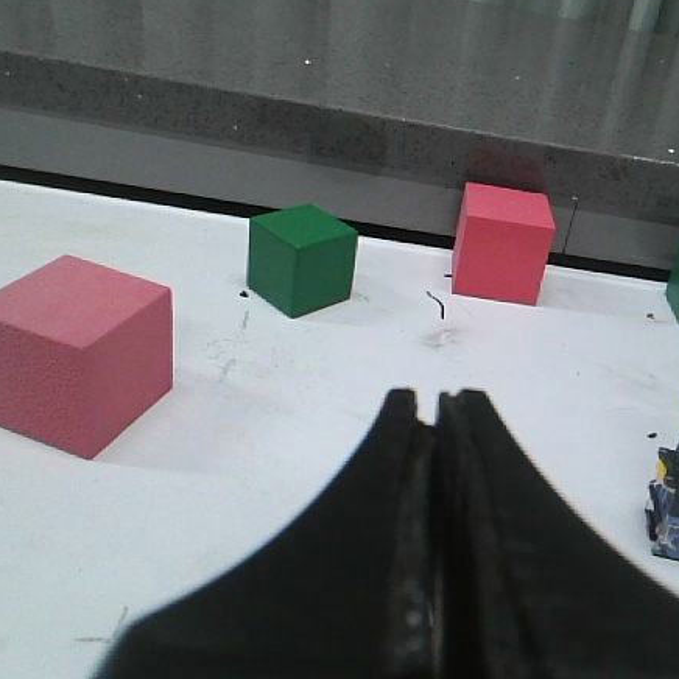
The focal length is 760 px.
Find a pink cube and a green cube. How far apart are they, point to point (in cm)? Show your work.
Pink cube: at (72, 343), depth ≈ 31.2 cm
Green cube: at (304, 251), depth ≈ 44.6 cm
Difference across the image ≈ 8.0 cm
Depth difference = 44.6 - 31.2 = 13.4 cm
Distance = sqrt(difference across the image^2 + depth difference^2) = sqrt(8.0^2 + 13.4^2) = 15.6 cm
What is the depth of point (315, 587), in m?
0.065
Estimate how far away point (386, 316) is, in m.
0.482
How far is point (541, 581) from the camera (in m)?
0.068
